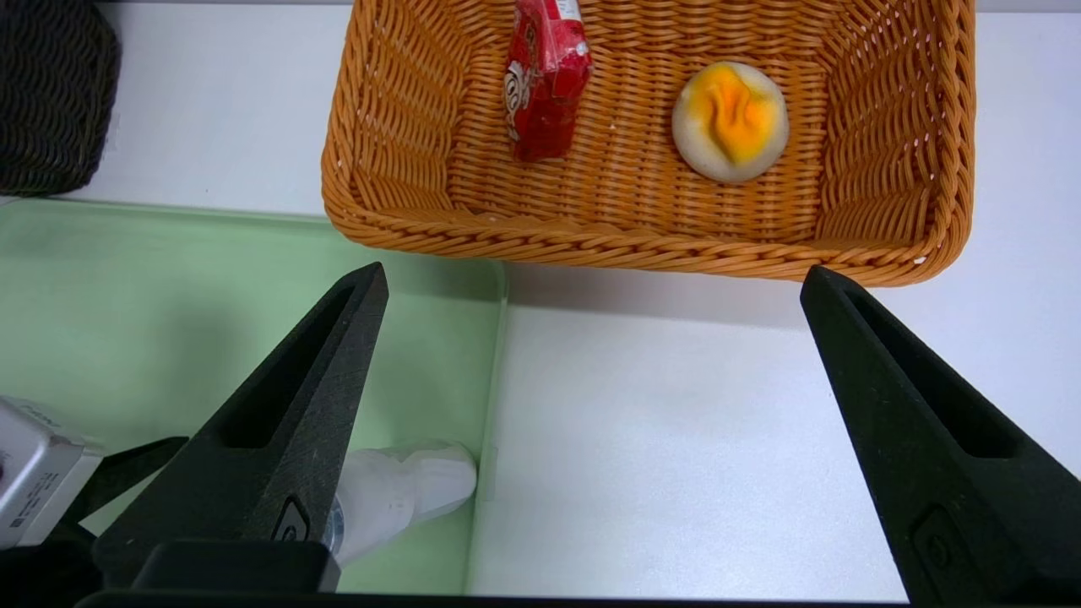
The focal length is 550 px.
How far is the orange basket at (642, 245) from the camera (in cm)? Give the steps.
True size ≈ 29.6 cm
Edges: (325, 143), (975, 143)
Apparent size = 975 - 325 = 650 px
Distance from the camera = focal length · true size / apparent size = 550 · 29.6 / 650 = 25.0 cm
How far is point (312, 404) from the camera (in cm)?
8.1
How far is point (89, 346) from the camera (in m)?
0.36
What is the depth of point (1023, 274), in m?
0.30
